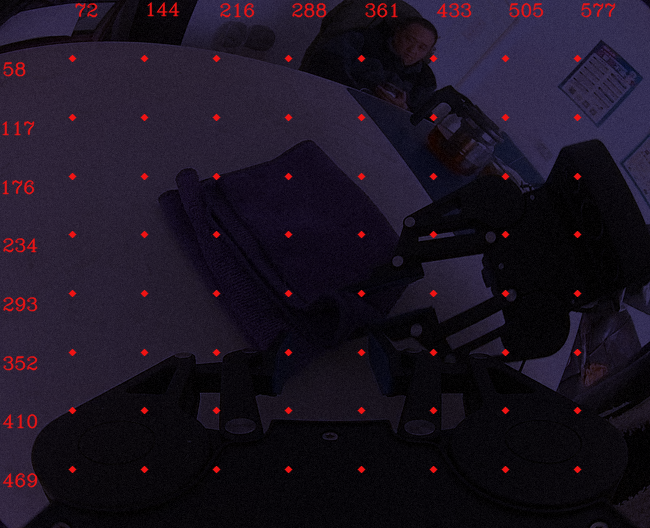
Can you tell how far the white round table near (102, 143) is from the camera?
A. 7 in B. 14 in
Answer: A
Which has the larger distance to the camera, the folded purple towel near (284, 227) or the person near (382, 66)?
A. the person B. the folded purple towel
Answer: A
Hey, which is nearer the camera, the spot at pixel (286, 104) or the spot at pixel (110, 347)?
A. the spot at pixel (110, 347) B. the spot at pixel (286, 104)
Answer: A
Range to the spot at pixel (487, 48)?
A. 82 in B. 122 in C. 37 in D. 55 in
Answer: A
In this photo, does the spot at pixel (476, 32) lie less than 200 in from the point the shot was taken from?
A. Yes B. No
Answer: A
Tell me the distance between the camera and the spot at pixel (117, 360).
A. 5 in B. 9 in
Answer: A
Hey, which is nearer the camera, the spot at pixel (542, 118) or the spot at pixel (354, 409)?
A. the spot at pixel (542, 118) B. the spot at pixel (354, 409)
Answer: B
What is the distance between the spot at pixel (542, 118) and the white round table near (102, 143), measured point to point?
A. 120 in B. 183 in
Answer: A
